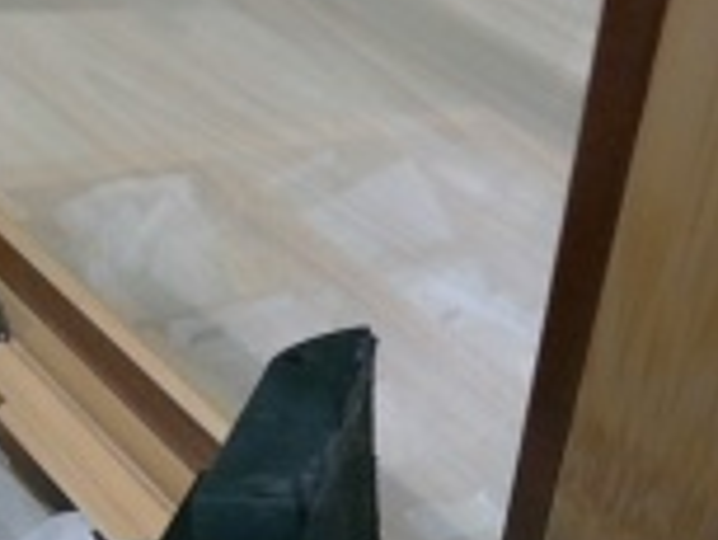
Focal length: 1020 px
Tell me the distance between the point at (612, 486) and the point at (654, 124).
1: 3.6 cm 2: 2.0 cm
1
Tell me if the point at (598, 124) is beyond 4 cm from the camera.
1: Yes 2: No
1
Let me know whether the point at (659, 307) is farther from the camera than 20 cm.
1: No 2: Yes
1
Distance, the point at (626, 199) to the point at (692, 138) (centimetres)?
0.7 cm
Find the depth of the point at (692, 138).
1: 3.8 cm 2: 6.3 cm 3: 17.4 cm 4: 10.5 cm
2
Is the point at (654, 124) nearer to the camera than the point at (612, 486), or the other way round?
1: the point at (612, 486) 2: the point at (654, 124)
2
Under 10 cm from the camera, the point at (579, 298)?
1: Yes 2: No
1
